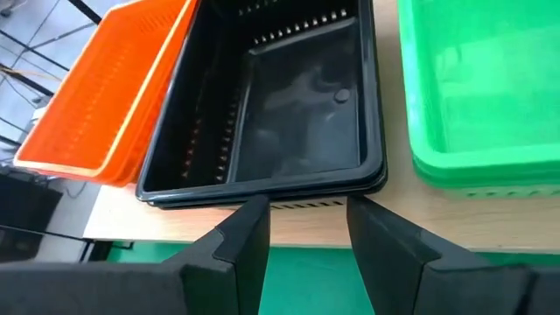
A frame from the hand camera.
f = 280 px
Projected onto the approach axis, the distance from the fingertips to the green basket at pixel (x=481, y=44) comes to 0.074 m.
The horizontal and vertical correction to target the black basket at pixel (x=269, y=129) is 0.020 m left and 0.007 m up.
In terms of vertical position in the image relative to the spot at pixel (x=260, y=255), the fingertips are further up.
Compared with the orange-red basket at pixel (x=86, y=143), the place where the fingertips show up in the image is lower.
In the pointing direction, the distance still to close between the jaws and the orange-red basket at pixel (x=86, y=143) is 0.130 m.
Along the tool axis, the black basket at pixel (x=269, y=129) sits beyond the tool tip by 0.100 m.
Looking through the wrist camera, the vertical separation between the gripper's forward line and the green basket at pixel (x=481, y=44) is 0.063 m up.
